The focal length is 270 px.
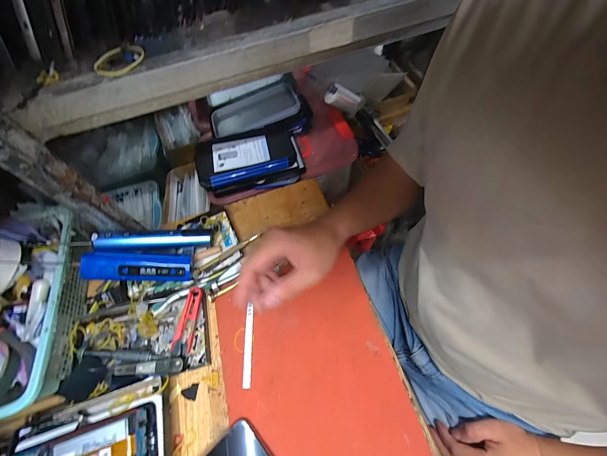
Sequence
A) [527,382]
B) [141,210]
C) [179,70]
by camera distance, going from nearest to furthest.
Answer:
[179,70], [527,382], [141,210]

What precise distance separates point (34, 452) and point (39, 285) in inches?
7.21

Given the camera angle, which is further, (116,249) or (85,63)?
(116,249)

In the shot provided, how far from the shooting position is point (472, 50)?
219 millimetres

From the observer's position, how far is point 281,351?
332mm

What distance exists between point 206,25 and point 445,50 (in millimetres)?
248

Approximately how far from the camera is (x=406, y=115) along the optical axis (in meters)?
0.673

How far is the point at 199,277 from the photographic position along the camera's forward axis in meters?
0.393

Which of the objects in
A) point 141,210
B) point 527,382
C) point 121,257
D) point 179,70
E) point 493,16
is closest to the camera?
point 493,16

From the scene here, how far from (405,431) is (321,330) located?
0.132 m

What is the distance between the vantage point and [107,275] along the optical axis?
343 millimetres

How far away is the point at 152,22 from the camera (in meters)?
0.275

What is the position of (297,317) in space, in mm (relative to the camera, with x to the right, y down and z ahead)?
(-9, 116, 344)

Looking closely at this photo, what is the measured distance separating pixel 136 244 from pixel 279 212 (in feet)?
0.694

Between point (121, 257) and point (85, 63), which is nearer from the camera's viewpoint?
point (85, 63)

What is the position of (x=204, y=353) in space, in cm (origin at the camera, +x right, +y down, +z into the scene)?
(-12.9, 16.3, 34.5)

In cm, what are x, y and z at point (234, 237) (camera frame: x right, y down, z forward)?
(-10.6, 1.5, 40.6)

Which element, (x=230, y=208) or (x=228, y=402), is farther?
(x=230, y=208)

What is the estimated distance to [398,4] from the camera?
279mm

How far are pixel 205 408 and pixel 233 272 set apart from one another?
0.544 feet

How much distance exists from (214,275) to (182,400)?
15.6 cm

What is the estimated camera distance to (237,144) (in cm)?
49.1

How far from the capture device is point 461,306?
331 millimetres
